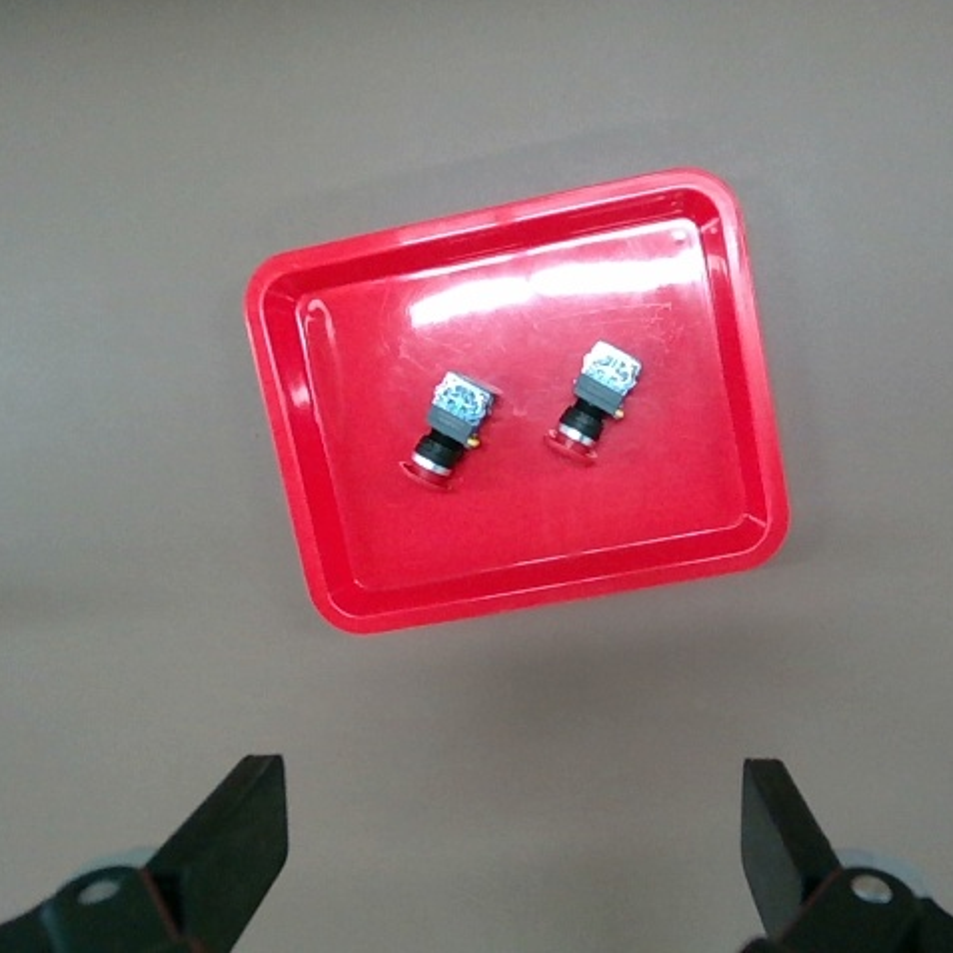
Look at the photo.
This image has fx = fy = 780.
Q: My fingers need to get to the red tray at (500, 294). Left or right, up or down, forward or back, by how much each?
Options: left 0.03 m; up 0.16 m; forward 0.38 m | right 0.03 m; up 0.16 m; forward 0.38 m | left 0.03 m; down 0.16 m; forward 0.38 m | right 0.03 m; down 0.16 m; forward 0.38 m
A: left 0.03 m; up 0.16 m; forward 0.38 m
